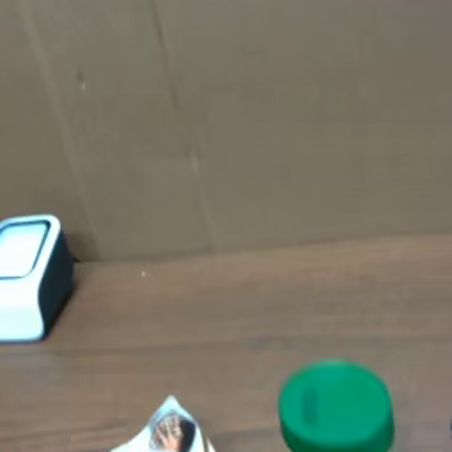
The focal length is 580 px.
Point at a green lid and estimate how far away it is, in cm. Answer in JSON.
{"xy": [335, 410], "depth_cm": 32.9}
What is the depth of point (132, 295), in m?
0.640
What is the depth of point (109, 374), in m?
0.528
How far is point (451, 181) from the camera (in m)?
0.590
